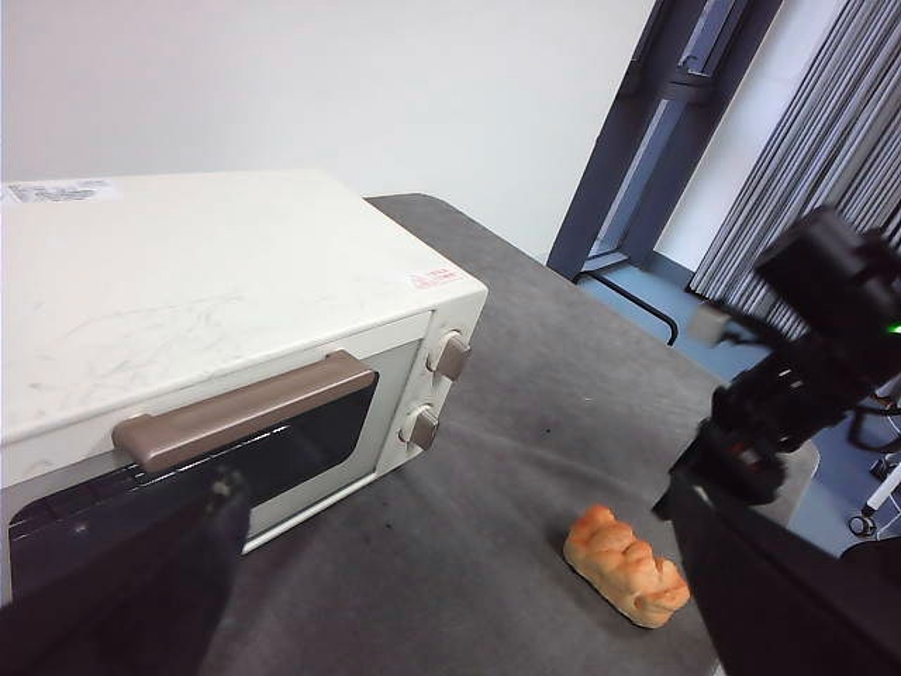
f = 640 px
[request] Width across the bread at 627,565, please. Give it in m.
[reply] About 0.059 metres.
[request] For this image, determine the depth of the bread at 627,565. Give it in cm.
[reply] About 52.4 centimetres.
